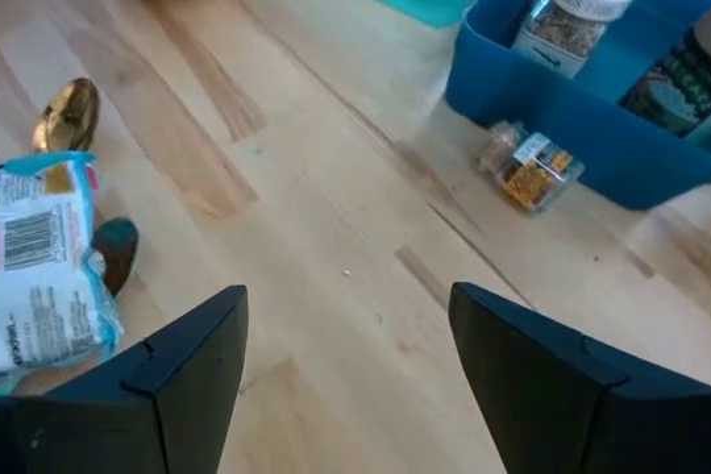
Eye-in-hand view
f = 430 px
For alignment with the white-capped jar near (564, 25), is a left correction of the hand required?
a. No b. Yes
a. No
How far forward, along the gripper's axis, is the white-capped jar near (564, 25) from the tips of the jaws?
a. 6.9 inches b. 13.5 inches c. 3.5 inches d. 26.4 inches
a. 6.9 inches
